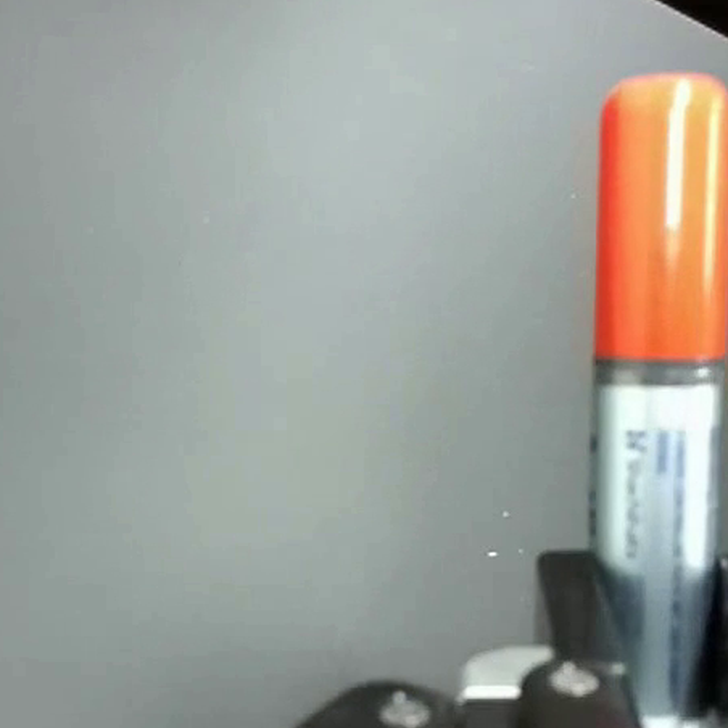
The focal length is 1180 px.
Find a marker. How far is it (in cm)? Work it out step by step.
Location: (667, 121)
Opposite edges: (594, 431), (717, 435)
Size in the image = sqrt((717 - 594)**2 + (435 - 431)**2) = 123 px
Real size ~ 1.6 cm
Depth = focal length * real size / size in the image = 1180 * 1.6 / 123 = 15.3 cm
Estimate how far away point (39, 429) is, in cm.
32.2
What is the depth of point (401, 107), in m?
0.377
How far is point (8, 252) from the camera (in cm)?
33.3
